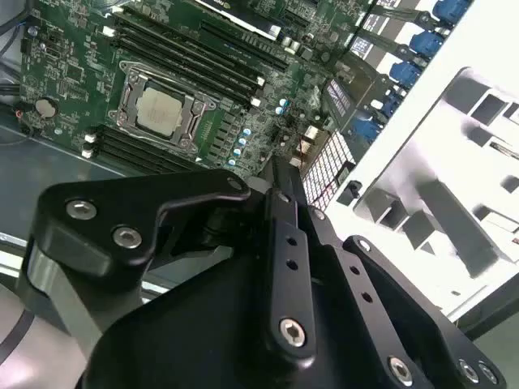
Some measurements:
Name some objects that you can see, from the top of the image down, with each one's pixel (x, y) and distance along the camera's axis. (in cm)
- blue connector: [426, 44]; 18.7 cm
- blue connector: [405, 74]; 19.7 cm
- green motherboard: [140, 86]; 32.2 cm
- blue connector: [392, 100]; 21.2 cm
- blue connector: [369, 130]; 21.4 cm

